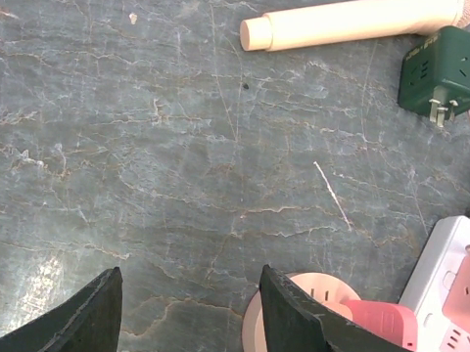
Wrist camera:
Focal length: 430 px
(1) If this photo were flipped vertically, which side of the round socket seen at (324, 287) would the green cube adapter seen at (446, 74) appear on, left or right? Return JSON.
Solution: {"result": "right"}
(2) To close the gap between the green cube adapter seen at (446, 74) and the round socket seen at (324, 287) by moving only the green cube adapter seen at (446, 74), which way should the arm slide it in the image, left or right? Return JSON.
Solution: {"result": "left"}
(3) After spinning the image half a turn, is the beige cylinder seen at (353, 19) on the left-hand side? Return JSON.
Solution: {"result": "yes"}
